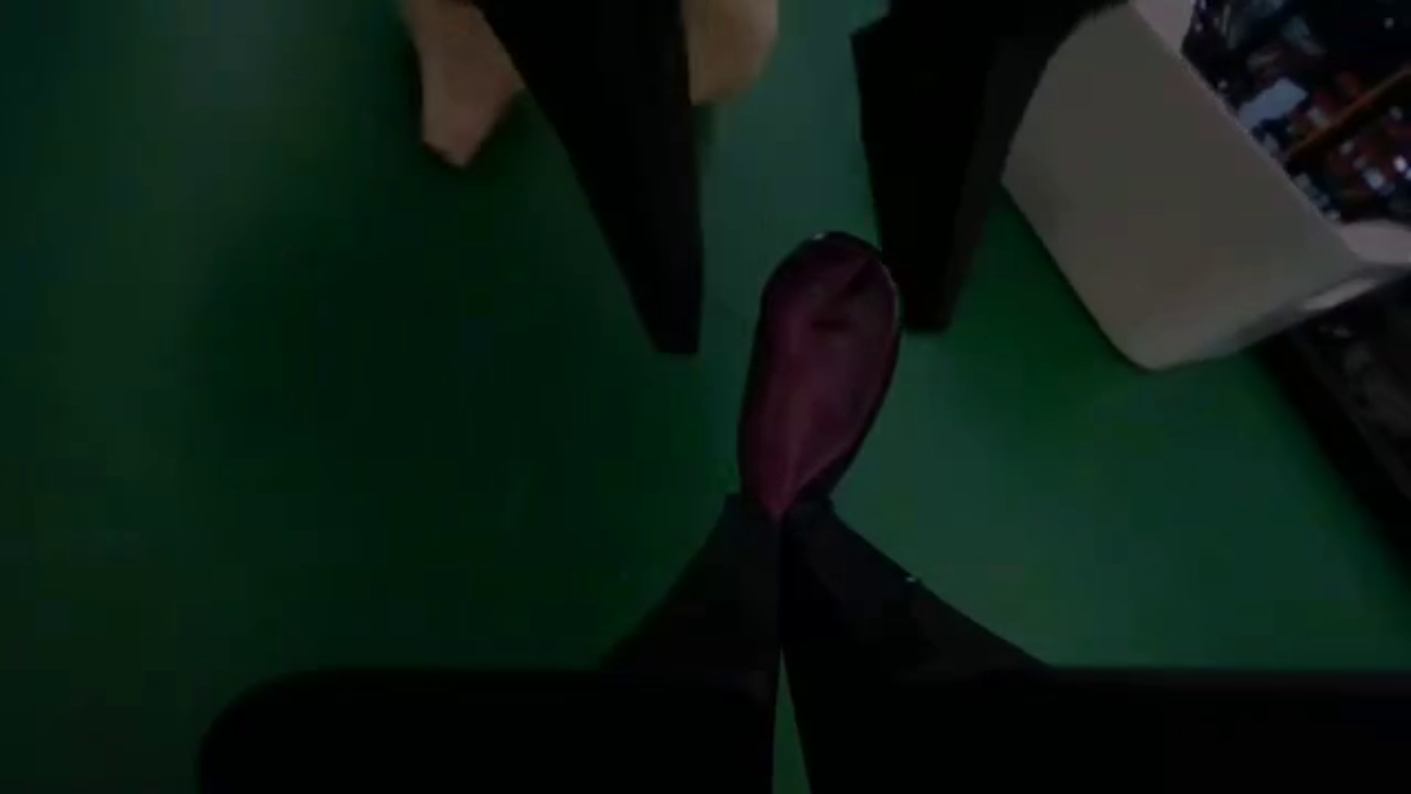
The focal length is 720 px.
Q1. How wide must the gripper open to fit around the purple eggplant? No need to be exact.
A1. 2 cm

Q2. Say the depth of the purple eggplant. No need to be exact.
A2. 11 cm

